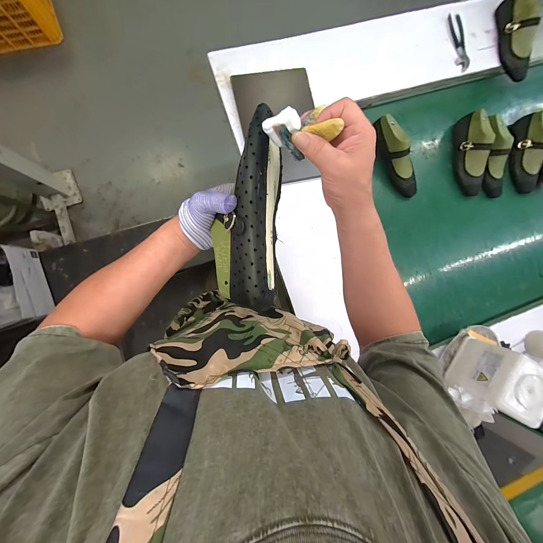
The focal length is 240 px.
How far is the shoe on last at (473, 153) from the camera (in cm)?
78.4
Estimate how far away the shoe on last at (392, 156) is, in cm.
77.1
